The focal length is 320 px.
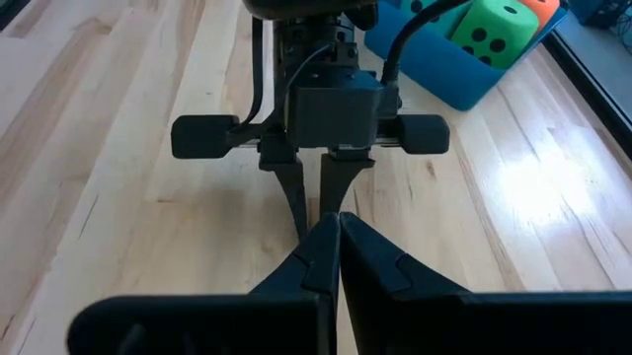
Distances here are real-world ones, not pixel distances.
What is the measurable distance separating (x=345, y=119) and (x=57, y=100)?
0.939 feet

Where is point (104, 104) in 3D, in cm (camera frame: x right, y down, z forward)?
(-19.7, -6.8, 30.1)

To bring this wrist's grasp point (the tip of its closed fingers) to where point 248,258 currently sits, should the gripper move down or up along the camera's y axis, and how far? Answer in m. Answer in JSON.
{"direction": "down", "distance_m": 0.043}

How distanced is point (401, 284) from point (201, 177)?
24.1 centimetres

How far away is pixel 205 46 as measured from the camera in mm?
375

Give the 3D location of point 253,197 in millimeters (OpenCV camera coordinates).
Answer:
(-51, 18, 272)

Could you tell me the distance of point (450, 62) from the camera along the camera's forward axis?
35.9cm

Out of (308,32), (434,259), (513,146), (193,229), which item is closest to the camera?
(308,32)

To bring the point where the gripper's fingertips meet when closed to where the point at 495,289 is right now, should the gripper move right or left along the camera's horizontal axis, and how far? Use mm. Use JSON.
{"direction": "right", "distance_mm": 138}

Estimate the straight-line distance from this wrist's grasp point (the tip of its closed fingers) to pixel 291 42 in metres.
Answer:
0.136

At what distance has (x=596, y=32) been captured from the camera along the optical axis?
8.812 feet

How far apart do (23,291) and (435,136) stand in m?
0.288

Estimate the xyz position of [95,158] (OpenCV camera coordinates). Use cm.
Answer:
(-18.2, -1.5, 26.7)

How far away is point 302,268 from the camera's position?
2.66 inches

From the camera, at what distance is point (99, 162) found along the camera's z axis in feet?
0.870

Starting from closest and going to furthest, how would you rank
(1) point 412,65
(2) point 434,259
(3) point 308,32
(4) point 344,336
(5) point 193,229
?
(3) point 308,32 → (4) point 344,336 → (5) point 193,229 → (2) point 434,259 → (1) point 412,65

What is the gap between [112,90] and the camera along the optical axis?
313 mm

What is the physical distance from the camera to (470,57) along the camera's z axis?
0.341 meters

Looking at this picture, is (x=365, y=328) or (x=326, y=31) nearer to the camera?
(x=365, y=328)

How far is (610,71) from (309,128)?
312.7 centimetres

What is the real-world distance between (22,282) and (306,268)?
0.238 m

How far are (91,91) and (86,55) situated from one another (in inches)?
2.20

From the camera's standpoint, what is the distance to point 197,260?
23.4 centimetres

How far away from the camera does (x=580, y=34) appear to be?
2597mm

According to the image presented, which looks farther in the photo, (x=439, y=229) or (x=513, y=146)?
(x=513, y=146)

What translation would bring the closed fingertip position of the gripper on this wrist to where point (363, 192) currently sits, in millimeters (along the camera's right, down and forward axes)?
(35, -4, 186)

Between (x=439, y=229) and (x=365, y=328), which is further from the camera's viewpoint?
(x=439, y=229)
